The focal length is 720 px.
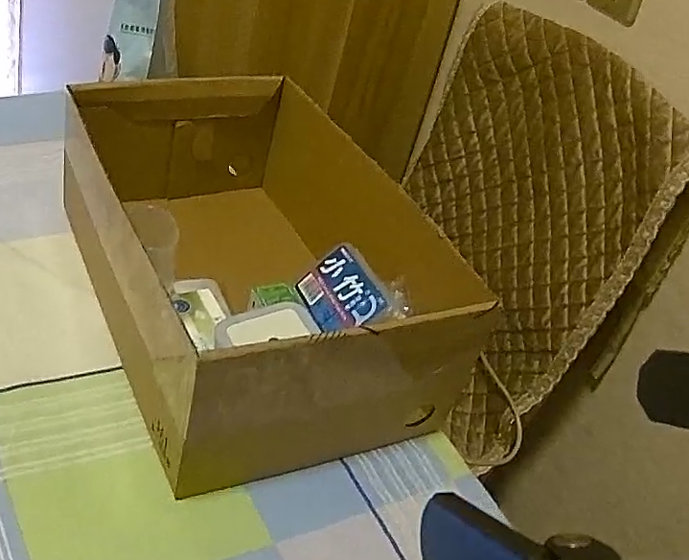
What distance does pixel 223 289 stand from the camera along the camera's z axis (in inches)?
23.80

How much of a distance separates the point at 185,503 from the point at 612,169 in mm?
655

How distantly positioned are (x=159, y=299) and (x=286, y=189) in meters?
0.316

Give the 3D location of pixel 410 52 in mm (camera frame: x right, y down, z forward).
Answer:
(114, -358, 1094)

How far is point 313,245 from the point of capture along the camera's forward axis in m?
0.664

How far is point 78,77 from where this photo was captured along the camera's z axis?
1175mm

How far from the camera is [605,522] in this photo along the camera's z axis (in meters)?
0.978

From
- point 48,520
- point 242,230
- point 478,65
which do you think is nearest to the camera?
point 48,520

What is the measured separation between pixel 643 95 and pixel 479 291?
18.80 inches

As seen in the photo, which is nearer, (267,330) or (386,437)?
(267,330)

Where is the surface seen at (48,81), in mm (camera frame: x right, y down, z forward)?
(-607, -429, 1375)

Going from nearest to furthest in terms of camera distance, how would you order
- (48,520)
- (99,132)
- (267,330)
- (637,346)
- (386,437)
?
1. (48,520)
2. (267,330)
3. (386,437)
4. (99,132)
5. (637,346)

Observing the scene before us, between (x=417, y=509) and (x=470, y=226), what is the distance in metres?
0.617

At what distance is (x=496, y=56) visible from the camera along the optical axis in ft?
3.158

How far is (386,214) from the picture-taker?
1.836ft

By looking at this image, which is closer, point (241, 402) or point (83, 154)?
point (241, 402)

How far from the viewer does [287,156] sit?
68.5 cm

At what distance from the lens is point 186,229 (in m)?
0.656

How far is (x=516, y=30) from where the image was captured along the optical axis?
3.060 feet

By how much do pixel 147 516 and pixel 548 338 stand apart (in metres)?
0.637

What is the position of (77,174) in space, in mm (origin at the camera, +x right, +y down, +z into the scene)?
(-214, -89, 547)

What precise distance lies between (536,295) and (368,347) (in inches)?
22.61

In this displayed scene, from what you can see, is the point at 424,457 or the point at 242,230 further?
the point at 242,230
